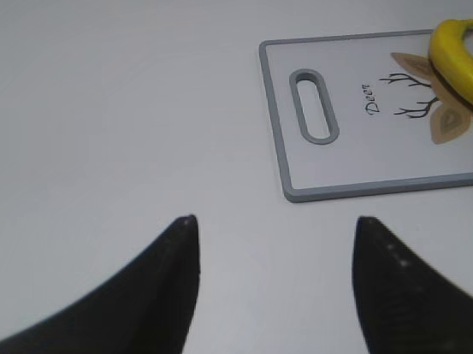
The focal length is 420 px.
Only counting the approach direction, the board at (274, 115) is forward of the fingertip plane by 321 mm.
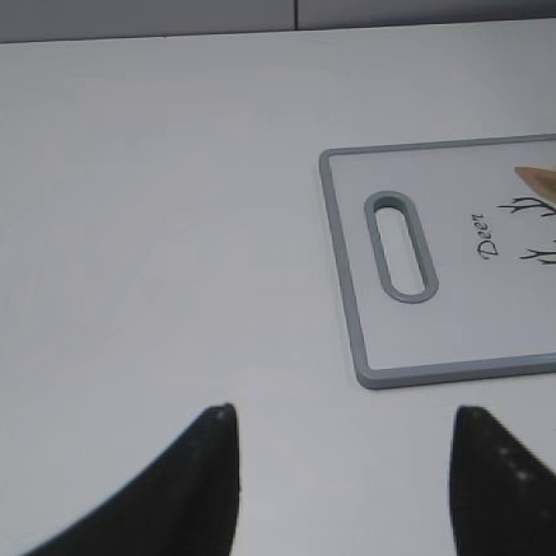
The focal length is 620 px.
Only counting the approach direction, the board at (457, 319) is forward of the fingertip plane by 277 mm.
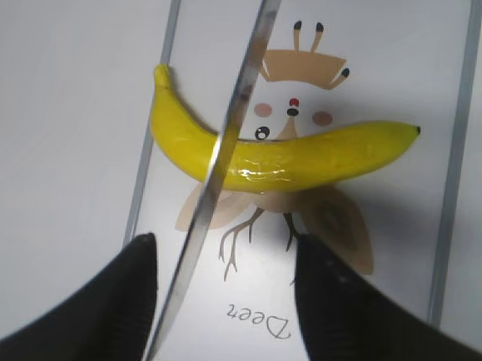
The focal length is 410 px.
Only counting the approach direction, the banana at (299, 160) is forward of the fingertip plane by 137 mm.
